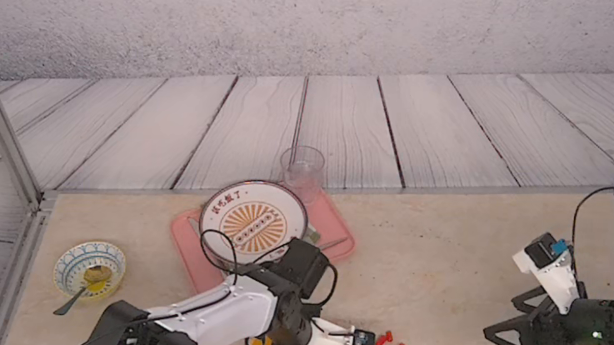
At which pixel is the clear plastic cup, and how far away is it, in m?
(302, 167), 1.223 m
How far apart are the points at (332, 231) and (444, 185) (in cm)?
26.9
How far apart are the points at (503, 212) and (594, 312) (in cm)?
50.6
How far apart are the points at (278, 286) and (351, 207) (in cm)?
50.9
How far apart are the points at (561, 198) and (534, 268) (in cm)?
54.4
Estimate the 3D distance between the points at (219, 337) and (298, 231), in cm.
52.2
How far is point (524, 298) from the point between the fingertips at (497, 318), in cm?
4.8
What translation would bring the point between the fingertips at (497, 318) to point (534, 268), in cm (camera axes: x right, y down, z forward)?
1.7, -7.1, -8.4
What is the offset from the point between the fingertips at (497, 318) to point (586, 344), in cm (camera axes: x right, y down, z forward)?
7.2, 1.8, -10.0
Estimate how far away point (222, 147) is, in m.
1.194
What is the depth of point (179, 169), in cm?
123.3
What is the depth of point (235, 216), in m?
1.176
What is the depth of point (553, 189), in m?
1.271
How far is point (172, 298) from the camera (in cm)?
107.5
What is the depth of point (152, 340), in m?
0.578
